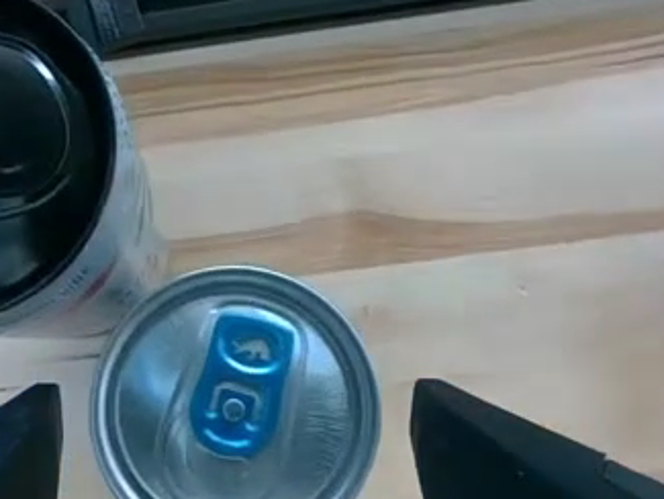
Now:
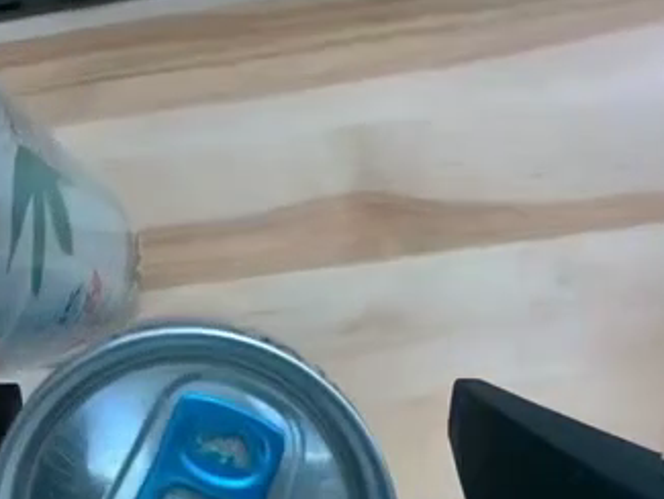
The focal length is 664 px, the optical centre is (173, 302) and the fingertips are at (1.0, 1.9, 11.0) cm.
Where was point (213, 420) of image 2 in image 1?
[245, 328]
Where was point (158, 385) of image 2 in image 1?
[209, 308]
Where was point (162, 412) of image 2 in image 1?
[212, 326]
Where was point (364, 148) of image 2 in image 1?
[356, 175]
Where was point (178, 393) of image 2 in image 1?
[222, 312]
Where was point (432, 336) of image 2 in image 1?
[408, 331]
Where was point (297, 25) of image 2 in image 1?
[300, 75]
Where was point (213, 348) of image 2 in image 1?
[246, 283]
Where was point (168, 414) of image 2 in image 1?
[216, 327]
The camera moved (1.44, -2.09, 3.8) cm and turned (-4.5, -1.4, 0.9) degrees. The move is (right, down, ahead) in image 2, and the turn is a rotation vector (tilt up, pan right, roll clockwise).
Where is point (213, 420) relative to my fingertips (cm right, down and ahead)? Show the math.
In image 1: (245, 328)
Lens distortion: small
Without the rotation = (245, 328) rotated by (4.5, 1.4, -0.9) degrees = (261, 275)
Parallax in y = 275 - 420 = -145 px
Pixels from centre = 275 - 302 = -27 px
Depth = (focal length * move down - pixels from centre * move ahead) / parallax = (664 * (-2.09) - (-27) * 3.8) / (-145) = (-1387.76 - (-102.6)) / (-145) = -1285.16 / (-145) = 8.9 cm
Right of the camera = (x - centre x) * depth / focal length = (213 - 173) * 8.9 / 664 = 0.5 cm
Down from the camera = (y - centre y) * depth / focal length = (420 - 302) * 8.9 / 664 = 1.6 cm
From the fingertips = (right, down, depth) - fingertips = (0.5, 1.6, 8.9) - (1.0, 1.9, 11.0) = (-0.5, -0.3, -2.1) cm
Between the fingers? yes
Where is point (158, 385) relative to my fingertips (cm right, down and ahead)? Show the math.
In image 1: (209, 308)
Lens distortion: small
Without the rotation = (209, 308) rotated by (4.5, 1.4, -0.9) degrees = (225, 255)
Parallax in y = 255 - 385 = -130 px
Pixels from centre = 255 - 302 = -47 px
Depth = (focal length * move down - pixels from centre * move ahead) / parallax = (664 * (-2.09) - (-47) * 3.8) / (-130) = (-1387.76 - (-178.6)) / (-130) = -1209.16 / (-130) = 9.3 cm
Right of the camera = (x - centre x) * depth / focal length = (158 - 173) * 9.3 / 664 = -0.2 cm
Down from the camera = (y - centre y) * depth / focal length = (385 - 302) * 9.3 / 664 = 1.2 cm
From the fingertips = (right, down, depth) - fingertips = (-0.2, 1.2, 9.3) - (1.0, 1.9, 11.0) = (-1.2, -0.7, -1.7) cm
Between the fingers? maybe
